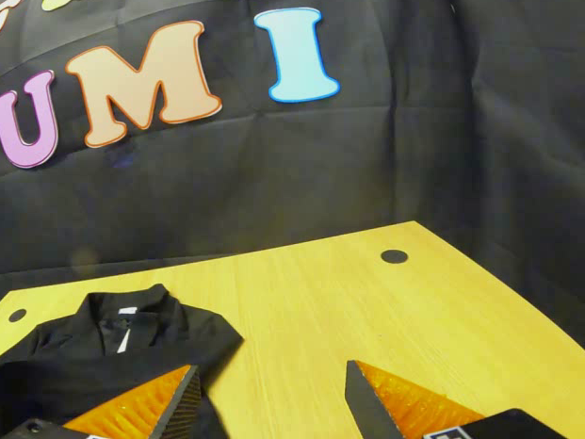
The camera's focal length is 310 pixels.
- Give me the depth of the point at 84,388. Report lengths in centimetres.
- roughly 27.6cm
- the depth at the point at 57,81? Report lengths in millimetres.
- roughly 570mm
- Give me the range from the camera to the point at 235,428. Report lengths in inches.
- roughly 9.7in
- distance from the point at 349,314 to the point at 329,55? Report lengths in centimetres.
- roughly 63.5cm
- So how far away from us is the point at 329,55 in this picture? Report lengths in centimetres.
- roughly 63.9cm
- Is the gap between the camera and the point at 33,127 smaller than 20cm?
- no
